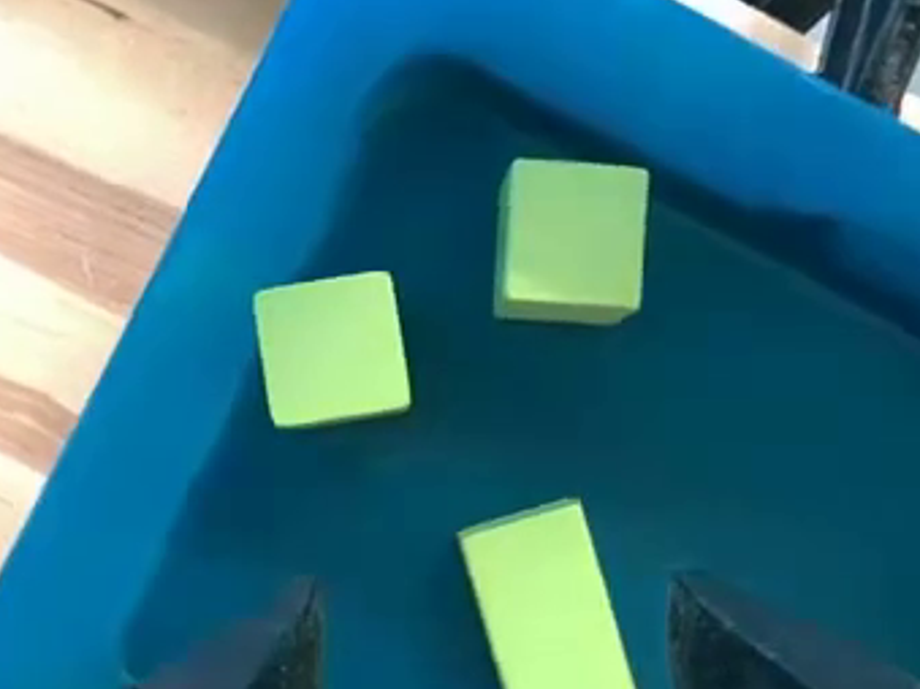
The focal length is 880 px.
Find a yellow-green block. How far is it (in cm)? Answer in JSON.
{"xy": [557, 649], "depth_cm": 19.9}
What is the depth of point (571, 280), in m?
0.19
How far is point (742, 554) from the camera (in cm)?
22.2
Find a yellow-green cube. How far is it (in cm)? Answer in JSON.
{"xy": [571, 256], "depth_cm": 18.9}
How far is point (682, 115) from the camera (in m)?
0.18
